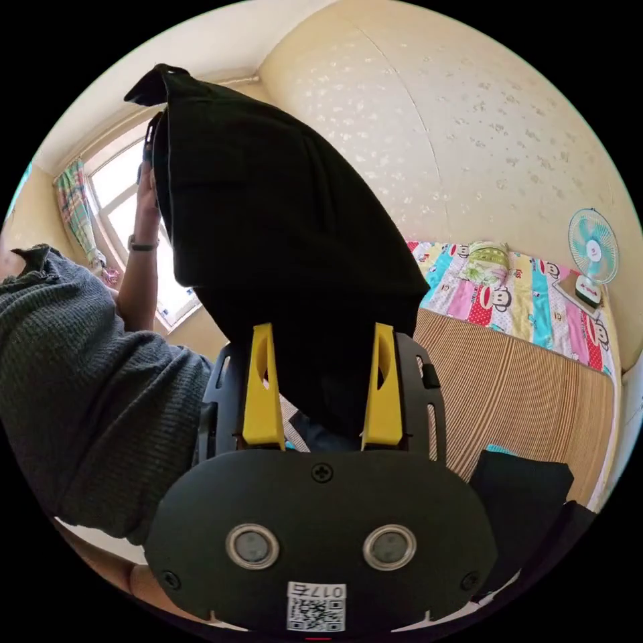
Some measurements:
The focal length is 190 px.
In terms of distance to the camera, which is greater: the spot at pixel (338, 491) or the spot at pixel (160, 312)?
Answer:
The spot at pixel (160, 312) is further away.
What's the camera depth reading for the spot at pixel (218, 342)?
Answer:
Roughly 1941 millimetres.
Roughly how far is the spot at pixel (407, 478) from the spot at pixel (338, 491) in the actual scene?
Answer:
Looks like 21 millimetres.
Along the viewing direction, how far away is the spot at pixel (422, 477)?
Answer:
The spot at pixel (422, 477) sits about 41 millimetres away.
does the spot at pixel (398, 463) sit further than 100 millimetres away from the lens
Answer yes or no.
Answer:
no
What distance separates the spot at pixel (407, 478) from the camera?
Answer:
Roughly 42 millimetres from the viewpoint.
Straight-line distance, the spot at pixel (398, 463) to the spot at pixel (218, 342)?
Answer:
2219 millimetres or so.
